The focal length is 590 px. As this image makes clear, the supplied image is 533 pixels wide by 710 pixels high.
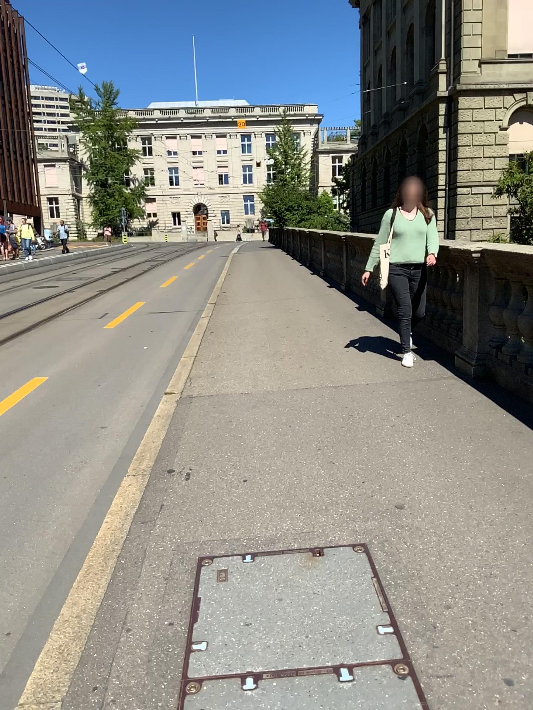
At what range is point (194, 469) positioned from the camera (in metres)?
3.49

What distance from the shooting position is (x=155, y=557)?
2564 millimetres

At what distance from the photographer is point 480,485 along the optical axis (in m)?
3.04

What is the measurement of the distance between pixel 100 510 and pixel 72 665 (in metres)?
1.18

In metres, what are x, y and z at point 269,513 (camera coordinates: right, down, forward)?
(0.01, 0.78, 2.88)

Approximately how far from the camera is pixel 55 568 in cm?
266

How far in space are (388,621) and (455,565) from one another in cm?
45

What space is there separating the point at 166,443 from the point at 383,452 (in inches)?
55.6

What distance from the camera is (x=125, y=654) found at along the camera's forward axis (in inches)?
78.5

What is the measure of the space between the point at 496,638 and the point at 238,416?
8.75 feet

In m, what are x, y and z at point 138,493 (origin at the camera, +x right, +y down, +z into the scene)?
(-0.70, 0.77, 3.22)

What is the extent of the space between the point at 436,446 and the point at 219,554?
5.41ft

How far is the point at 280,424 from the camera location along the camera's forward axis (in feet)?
13.7

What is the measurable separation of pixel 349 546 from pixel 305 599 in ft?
1.27

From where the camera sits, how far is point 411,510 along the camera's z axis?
2.81 m

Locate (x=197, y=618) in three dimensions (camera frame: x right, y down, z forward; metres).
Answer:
(-0.26, 0.96, 2.14)

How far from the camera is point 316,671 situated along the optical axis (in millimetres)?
1844

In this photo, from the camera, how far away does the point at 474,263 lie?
15.7ft
